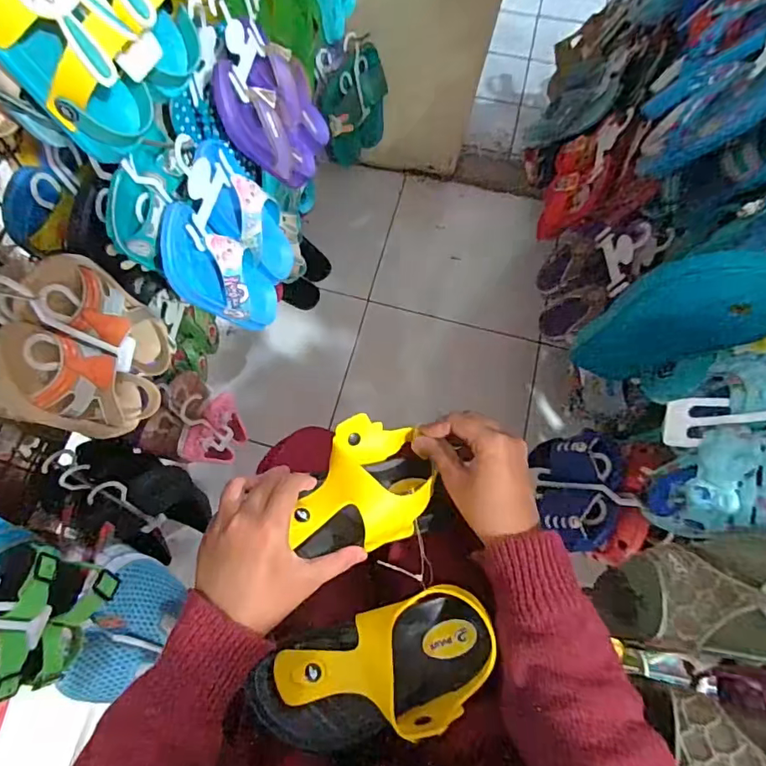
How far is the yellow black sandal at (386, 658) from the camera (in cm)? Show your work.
Edges: (255, 721), (494, 629)
Real span: about 18.5 cm
Apparent span = sqrt((494 - 255)^2 + (721 - 629)^2) = 256 px
Focal length: about 500 px
Depth = focal length * real span / apparent span = 500 * 18.5 / 256 = 36.1 cm
